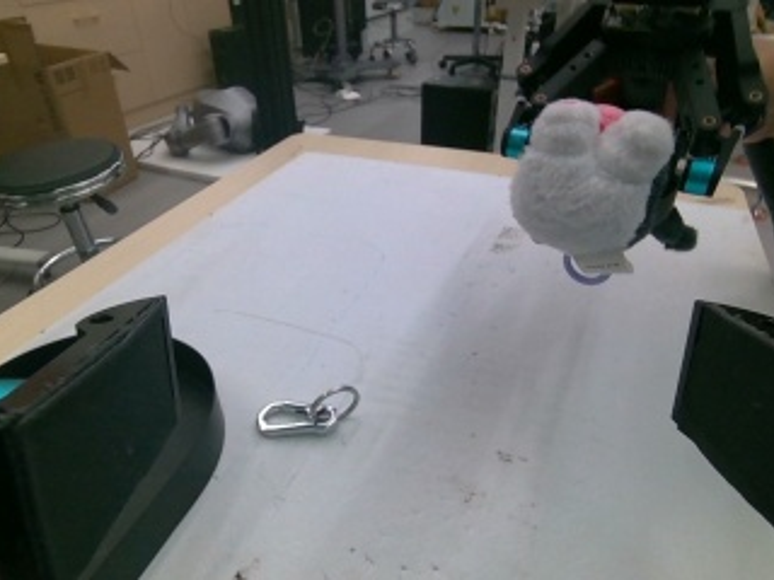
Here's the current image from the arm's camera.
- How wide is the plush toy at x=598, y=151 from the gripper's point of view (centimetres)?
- A grasp on the plush toy at x=598, y=151 requires a jaw opening of about 4.9 centimetres.
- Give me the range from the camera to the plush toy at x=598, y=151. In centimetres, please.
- Seen from the camera, the plush toy at x=598, y=151 lies at a depth of 18.6 centimetres.
